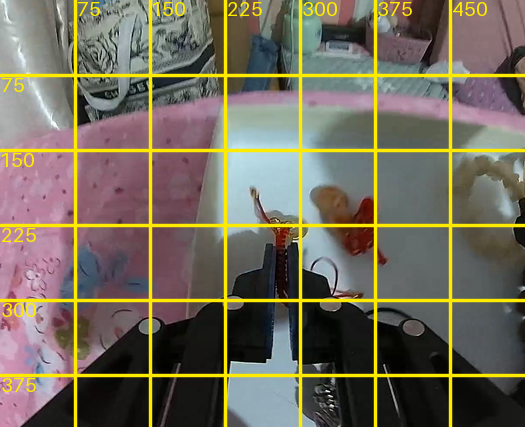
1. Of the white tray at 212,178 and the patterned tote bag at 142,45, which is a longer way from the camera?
patterned tote bag
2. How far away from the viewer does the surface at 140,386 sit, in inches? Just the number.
2.0
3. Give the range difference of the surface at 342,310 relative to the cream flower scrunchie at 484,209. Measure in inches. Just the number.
-2.5
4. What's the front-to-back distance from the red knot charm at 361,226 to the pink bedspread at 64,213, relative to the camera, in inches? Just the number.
0.8
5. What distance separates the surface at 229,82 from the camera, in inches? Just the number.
22.2
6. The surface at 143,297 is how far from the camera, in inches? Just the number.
5.1
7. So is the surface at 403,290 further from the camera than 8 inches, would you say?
no
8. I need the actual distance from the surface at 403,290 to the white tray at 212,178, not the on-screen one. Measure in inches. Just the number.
4.6
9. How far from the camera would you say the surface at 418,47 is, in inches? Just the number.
22.2
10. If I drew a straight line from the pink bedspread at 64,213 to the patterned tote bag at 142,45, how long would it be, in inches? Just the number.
11.7
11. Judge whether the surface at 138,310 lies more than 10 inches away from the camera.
no
